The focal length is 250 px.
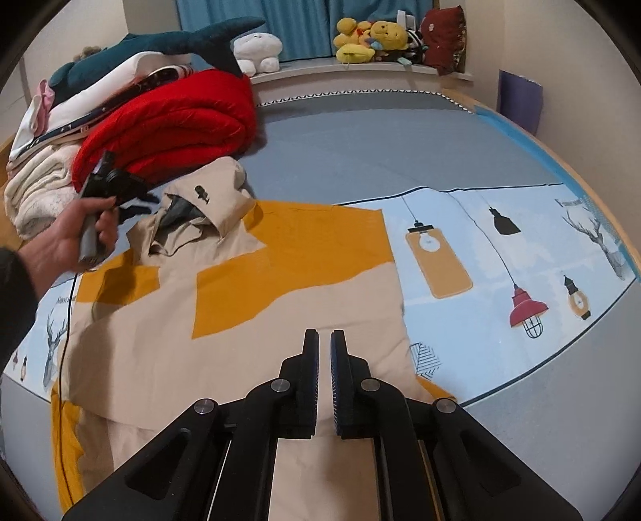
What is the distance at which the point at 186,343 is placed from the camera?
256 millimetres

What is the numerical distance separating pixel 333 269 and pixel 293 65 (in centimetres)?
118.1

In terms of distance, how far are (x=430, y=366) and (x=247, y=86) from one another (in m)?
0.86

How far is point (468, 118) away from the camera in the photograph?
2.061 feet

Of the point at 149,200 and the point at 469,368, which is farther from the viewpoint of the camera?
the point at 149,200

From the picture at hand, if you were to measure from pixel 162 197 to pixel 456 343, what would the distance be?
65.2 centimetres

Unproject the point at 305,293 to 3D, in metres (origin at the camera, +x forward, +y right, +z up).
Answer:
(0.272, -0.017, -0.024)

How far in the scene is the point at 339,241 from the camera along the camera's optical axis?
322 millimetres

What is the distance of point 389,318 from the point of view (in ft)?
0.77

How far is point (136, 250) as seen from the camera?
32.4 centimetres

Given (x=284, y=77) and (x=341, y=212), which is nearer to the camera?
(x=341, y=212)

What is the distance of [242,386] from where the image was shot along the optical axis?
22.2cm

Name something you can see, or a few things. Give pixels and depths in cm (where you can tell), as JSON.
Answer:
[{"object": "blue plush shark", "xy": [159, 43]}, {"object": "bed", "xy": [380, 136], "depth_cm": 54.0}, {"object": "folded red quilt", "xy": [173, 124], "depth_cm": 41.3}]

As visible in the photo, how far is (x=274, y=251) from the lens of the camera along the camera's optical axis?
321mm

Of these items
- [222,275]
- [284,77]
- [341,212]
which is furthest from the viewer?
[284,77]

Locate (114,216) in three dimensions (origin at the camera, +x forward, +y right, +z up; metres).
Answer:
(0.266, -0.307, 0.082)

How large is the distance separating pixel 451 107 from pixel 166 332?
1.10 metres

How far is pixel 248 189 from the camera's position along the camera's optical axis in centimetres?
44.5
